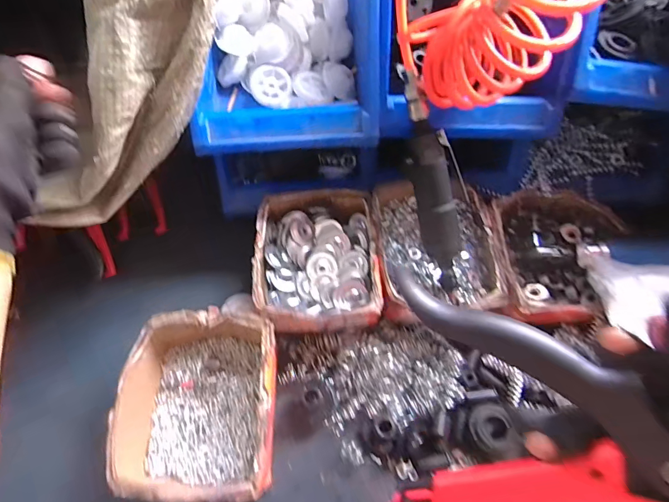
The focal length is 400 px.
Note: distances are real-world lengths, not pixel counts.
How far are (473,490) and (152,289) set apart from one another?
500 millimetres

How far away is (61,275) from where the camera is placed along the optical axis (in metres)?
0.491

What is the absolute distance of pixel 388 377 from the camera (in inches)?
17.58

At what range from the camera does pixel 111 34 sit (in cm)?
29.3

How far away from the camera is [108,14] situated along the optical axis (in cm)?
28.9

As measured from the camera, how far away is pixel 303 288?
47.2 cm

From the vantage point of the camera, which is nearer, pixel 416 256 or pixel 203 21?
pixel 203 21

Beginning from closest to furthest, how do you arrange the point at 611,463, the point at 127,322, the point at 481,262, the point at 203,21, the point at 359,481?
the point at 611,463, the point at 203,21, the point at 359,481, the point at 481,262, the point at 127,322

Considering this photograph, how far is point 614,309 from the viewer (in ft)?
1.321

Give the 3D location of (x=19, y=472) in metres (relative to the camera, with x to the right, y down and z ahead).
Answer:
(-0.332, 0.233, 0.421)

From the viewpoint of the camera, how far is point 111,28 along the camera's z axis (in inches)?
11.47

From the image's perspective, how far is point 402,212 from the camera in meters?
0.513

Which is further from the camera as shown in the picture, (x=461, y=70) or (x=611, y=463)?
(x=461, y=70)

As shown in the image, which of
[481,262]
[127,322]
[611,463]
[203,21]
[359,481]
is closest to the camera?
[611,463]

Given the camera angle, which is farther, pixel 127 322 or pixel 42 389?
pixel 127 322

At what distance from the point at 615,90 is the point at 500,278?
21.6cm

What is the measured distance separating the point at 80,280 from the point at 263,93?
0.335m

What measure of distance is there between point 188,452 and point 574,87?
0.540 meters

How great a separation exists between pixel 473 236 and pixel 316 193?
0.660ft

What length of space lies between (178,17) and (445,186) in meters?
0.293

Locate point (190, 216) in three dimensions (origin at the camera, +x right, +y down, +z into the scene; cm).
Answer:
(-22.0, -5.4, 60.4)

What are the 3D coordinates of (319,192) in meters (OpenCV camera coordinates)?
(-0.019, -0.072, 0.494)

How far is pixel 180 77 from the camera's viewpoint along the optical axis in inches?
12.89
